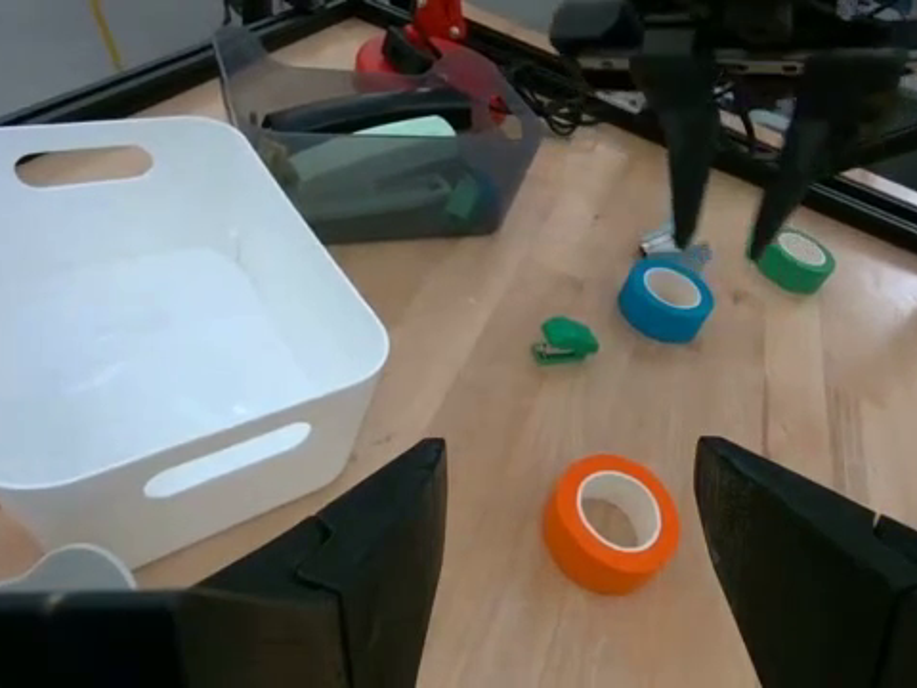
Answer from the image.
[request] Left or right: where is the white bin located at (169, 337) relative to the jaws?
[reply] Left
[request] Would the white bin located at (169, 337) remain out ahead of the end effector after it moves 4 inches forward? (yes/no)
[reply] Yes
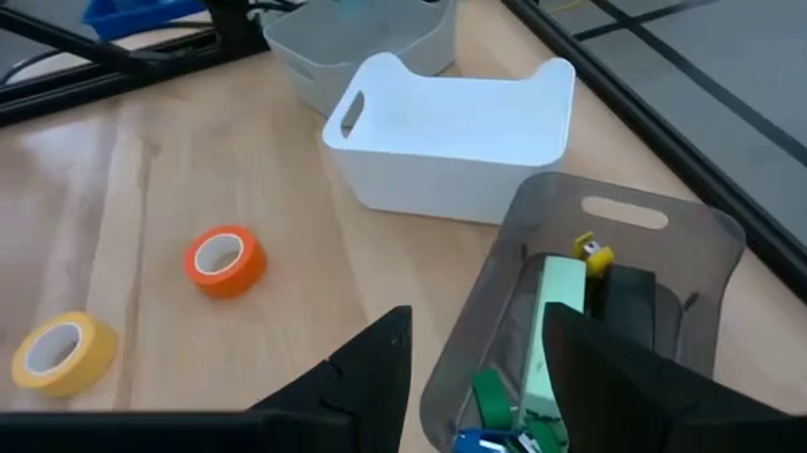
[request] Left or right: where is the orange roll located at (226, 261) relative to the jaws?
[reply] Left
[request] Would the orange roll located at (226, 261) remain out ahead of the end effector after it moves 5 inches forward? (yes/no)
[reply] Yes
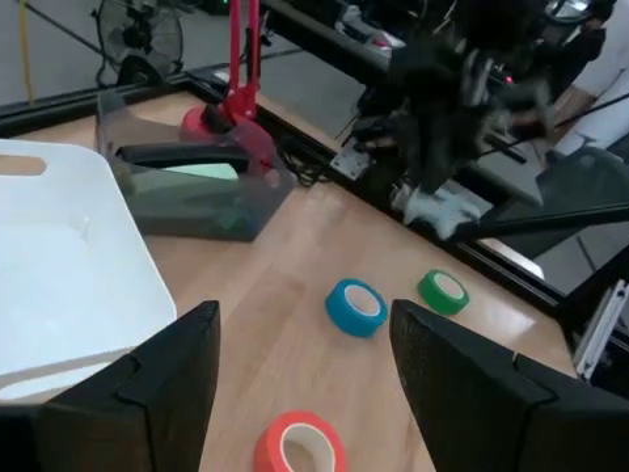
[request] Would the roll located at (296, 426) remain out ahead of the end effector after it moves 3 inches forward? (yes/no)
[reply] Yes
